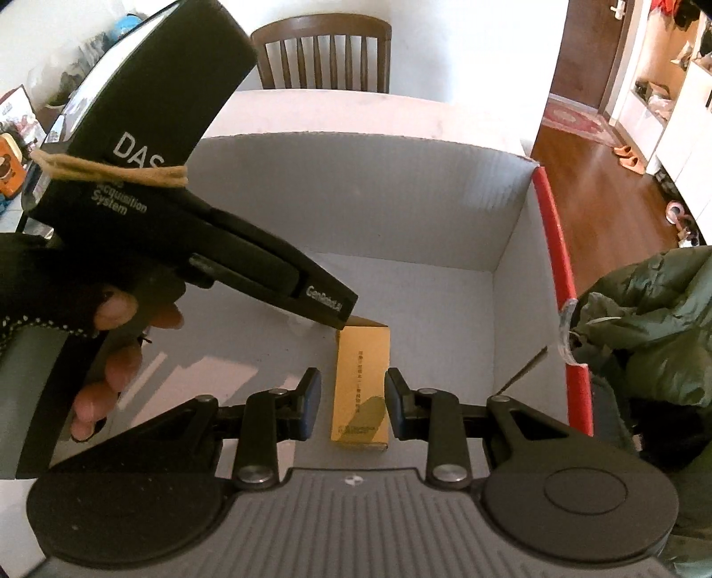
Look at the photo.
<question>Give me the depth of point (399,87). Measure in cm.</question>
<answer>About 100.9 centimeters</answer>
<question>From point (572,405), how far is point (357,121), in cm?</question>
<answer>About 39.4 centimeters</answer>
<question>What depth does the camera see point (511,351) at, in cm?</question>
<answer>About 18.0 centimeters</answer>
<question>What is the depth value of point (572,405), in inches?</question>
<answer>About 3.8 inches</answer>
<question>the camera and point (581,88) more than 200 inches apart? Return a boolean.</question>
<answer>False</answer>
